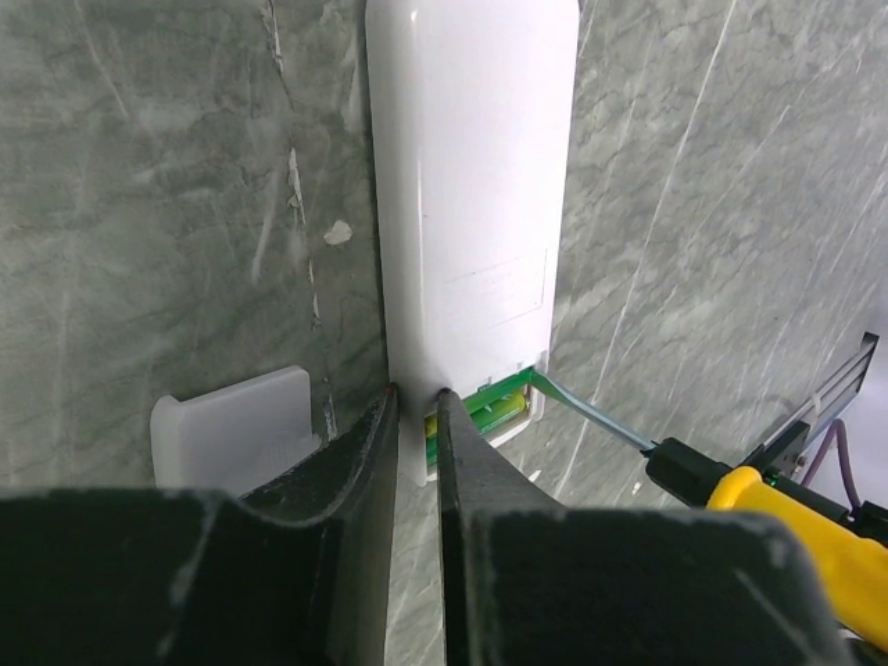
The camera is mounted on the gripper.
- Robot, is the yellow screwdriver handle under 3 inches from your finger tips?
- no
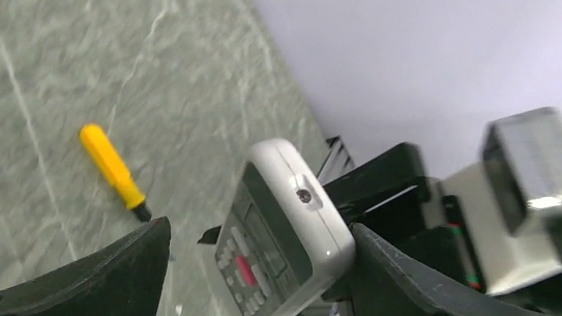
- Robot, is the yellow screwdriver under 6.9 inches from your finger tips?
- no
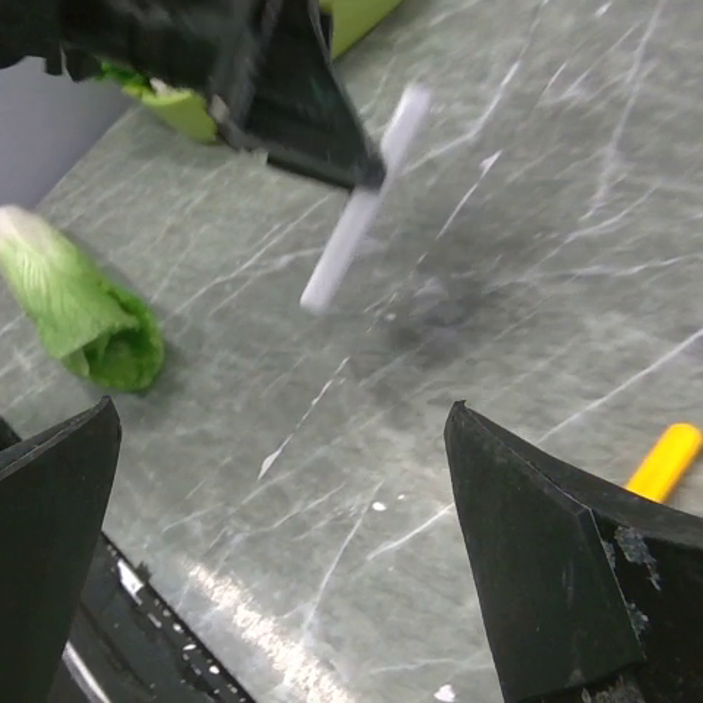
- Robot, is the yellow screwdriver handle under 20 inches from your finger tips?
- yes
